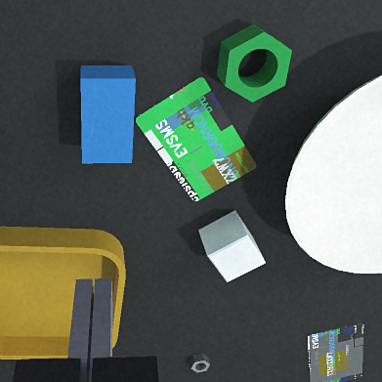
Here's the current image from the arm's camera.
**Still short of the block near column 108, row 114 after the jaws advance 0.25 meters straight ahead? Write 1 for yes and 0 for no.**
0

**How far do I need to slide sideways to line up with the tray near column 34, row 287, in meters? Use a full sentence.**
For the fingers to line up with the tray near column 34, row 287, the hand should shift 0.063 meters left.

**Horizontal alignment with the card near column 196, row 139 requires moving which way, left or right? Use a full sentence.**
The card near column 196, row 139 is positioned to the gripper's right.

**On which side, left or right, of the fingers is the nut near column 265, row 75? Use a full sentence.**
To reach the nut near column 265, row 75, the hand has to go right.

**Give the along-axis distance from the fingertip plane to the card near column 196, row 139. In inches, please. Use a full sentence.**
Projected onto the approach axis, the distance from the fingertips to the card near column 196, row 139 comes to 7.4 inches.

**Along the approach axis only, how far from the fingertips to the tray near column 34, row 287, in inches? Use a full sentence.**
The along-axis distance from the fingertips to the tray near column 34, row 287 works out to 7.0 inches.

